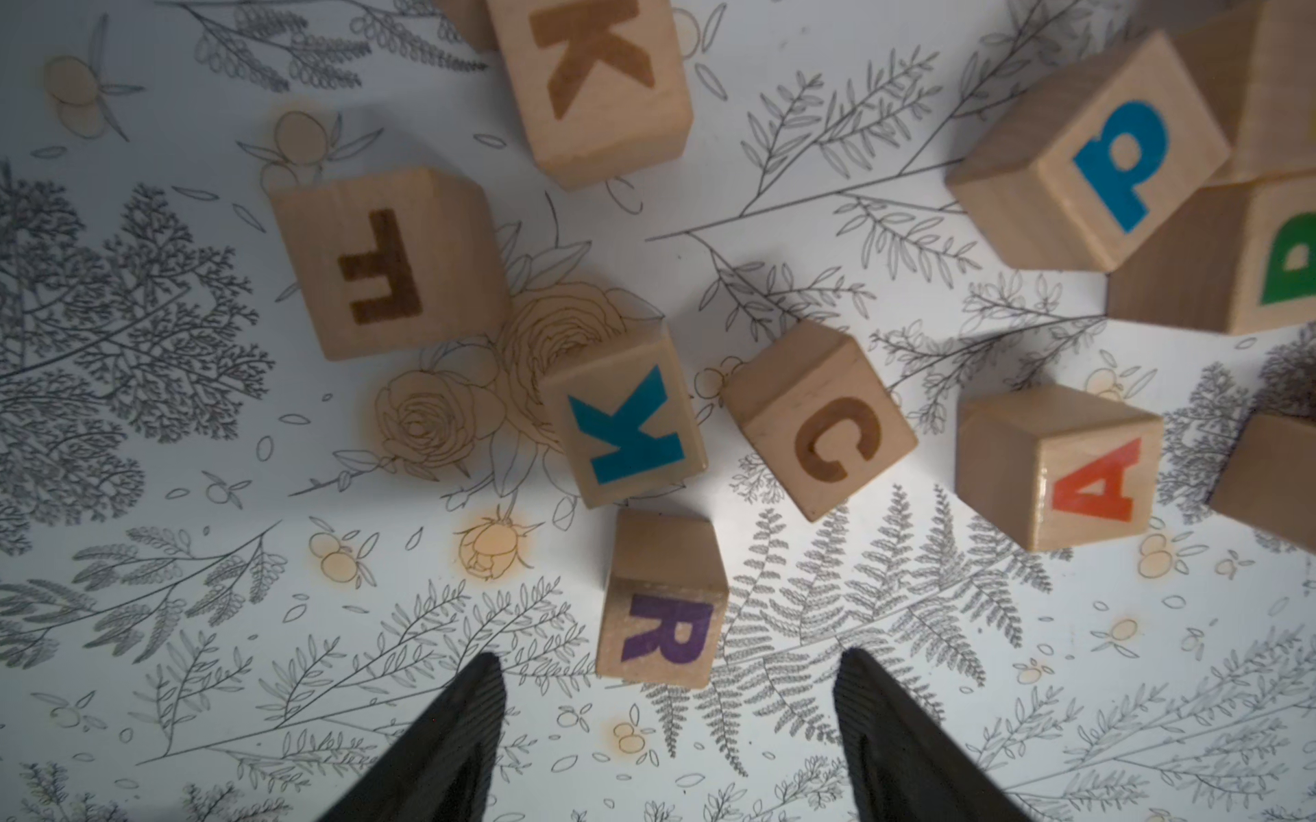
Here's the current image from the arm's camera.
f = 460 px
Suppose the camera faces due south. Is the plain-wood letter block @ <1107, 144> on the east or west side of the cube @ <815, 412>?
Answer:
west
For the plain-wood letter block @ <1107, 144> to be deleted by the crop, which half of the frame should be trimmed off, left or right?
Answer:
right
